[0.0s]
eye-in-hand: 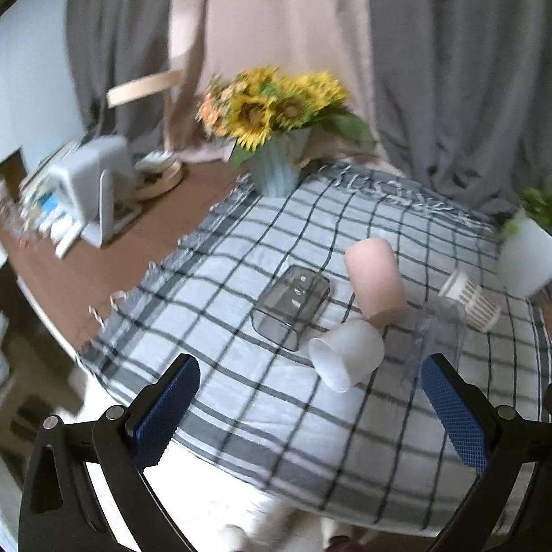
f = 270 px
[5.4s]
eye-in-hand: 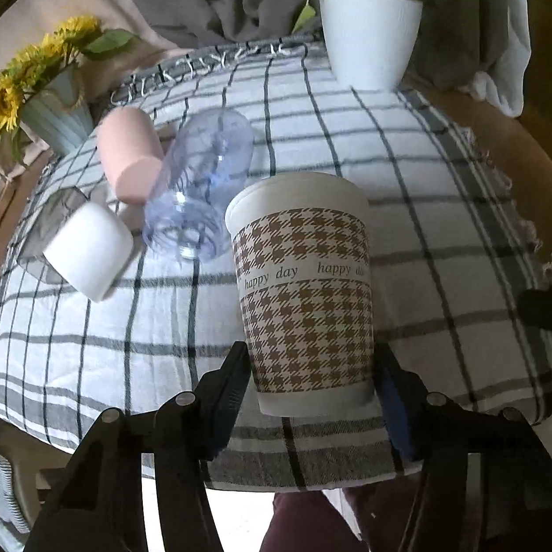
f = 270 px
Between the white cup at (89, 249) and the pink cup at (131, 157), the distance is 0.09 metres.
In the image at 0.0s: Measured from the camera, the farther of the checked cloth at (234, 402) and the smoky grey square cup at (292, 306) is the smoky grey square cup.
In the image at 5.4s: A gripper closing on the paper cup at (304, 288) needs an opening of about 0.06 metres.
